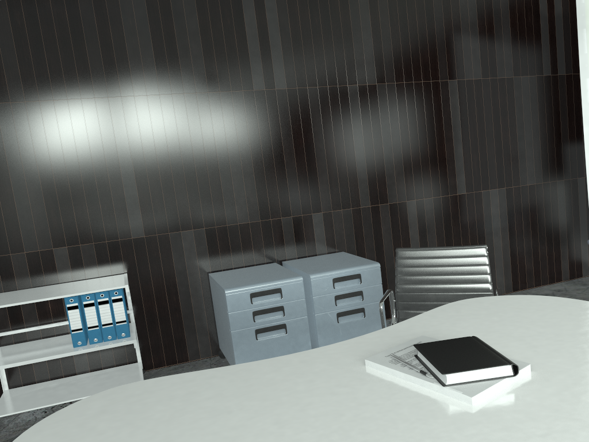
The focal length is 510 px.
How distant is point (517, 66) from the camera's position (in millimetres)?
4111

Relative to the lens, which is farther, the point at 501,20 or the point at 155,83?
the point at 501,20

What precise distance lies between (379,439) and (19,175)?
281 cm

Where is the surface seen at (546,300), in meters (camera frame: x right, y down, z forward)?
(0.79, 0.25, 1.59)

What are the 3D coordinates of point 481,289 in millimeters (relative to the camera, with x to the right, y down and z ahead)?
(929, 341, 2530)

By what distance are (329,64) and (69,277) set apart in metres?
2.23

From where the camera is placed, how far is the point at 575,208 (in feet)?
14.4

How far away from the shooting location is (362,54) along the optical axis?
12.1 feet

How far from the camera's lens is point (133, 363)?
332 cm

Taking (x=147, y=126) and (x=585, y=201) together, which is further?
(x=585, y=201)

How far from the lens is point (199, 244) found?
3.37 meters

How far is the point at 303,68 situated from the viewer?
3.53m

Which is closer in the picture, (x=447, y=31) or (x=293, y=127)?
(x=293, y=127)

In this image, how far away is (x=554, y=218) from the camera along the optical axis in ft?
14.2

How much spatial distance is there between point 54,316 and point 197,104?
5.23 ft

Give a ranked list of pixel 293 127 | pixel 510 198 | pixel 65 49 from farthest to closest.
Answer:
pixel 510 198 → pixel 293 127 → pixel 65 49

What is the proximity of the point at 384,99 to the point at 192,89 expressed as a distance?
4.56 feet

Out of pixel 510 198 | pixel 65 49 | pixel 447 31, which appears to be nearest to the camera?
pixel 65 49

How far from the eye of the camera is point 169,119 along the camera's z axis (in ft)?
10.7

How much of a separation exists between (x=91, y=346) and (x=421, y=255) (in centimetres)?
189

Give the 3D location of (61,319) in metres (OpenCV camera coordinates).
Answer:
(-1.43, 0.60, 3.15)

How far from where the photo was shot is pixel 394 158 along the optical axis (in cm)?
380

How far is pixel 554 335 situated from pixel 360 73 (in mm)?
2735
